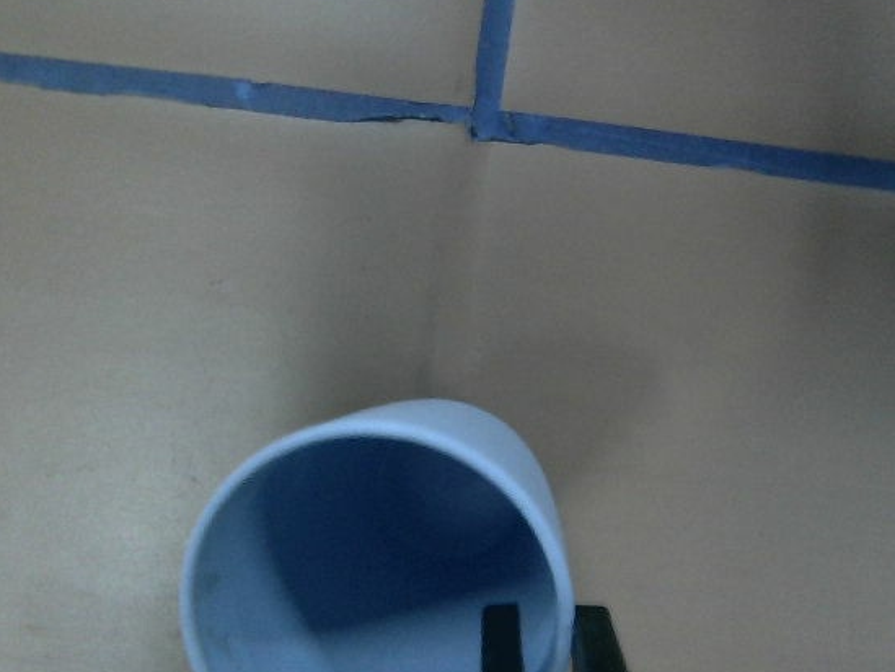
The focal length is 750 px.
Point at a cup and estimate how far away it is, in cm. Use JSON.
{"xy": [351, 553], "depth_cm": 22.3}
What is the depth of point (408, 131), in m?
0.246
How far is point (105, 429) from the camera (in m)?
0.250
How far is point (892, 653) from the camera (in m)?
0.262
